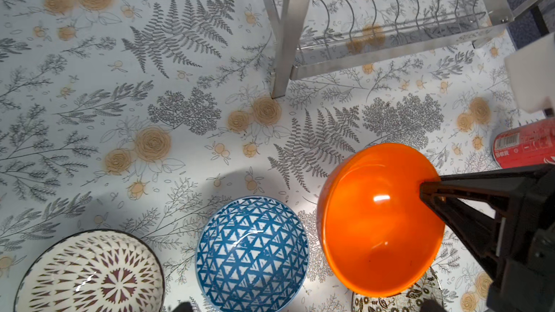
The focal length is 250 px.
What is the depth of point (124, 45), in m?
0.310
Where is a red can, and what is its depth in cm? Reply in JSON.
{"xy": [532, 144], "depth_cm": 34.9}
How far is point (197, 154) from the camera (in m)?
0.312
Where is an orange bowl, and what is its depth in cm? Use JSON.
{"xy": [379, 231], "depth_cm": 22.2}
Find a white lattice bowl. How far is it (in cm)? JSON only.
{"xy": [88, 302], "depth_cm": 25.1}
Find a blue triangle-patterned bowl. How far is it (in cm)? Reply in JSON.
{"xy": [253, 244], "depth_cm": 30.2}
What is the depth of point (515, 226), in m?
0.139
